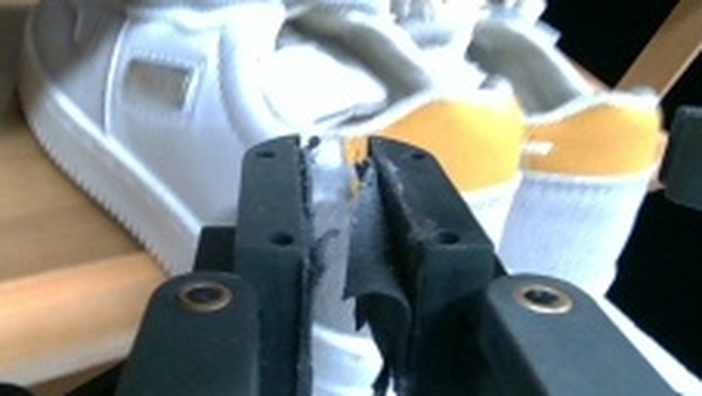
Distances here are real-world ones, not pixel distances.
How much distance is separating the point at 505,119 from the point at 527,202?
30 millimetres

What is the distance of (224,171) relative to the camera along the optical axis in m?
0.140

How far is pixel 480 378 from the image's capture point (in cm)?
8.0

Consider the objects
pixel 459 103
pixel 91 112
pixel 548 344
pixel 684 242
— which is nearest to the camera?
pixel 548 344

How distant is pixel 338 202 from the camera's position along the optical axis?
10.4 centimetres

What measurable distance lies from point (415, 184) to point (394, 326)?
0.070ft

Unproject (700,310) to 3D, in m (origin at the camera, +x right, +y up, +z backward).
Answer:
(0.530, -0.171, -1.096)

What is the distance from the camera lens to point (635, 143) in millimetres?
160

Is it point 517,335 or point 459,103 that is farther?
point 459,103

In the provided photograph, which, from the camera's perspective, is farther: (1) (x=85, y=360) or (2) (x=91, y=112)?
(2) (x=91, y=112)

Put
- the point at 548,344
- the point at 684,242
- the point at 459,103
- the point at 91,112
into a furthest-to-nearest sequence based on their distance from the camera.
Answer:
the point at 684,242 > the point at 91,112 > the point at 459,103 > the point at 548,344

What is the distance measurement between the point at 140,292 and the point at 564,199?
0.331ft

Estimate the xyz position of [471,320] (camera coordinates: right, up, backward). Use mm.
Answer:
(14, -14, -81)

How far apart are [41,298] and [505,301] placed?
0.350ft

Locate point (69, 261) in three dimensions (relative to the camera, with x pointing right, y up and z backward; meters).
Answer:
(-0.067, -0.015, -0.154)

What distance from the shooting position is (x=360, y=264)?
8.8cm

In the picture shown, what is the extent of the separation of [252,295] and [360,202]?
31 millimetres

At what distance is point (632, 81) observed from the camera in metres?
0.360

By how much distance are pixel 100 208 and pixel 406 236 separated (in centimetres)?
11.3

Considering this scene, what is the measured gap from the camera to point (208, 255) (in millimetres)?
89

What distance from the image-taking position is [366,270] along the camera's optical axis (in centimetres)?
8.7

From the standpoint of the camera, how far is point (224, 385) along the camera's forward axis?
6.1cm
